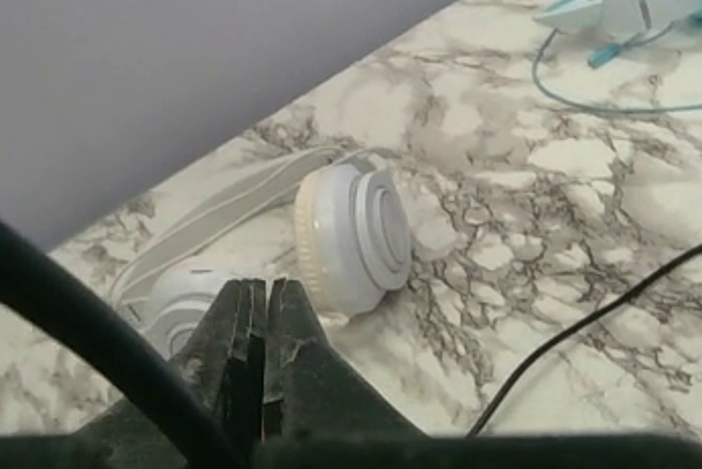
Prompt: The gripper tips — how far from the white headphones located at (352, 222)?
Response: around 27.6 centimeters

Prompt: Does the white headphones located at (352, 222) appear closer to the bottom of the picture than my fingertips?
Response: no

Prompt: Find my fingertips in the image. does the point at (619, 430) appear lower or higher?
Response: lower

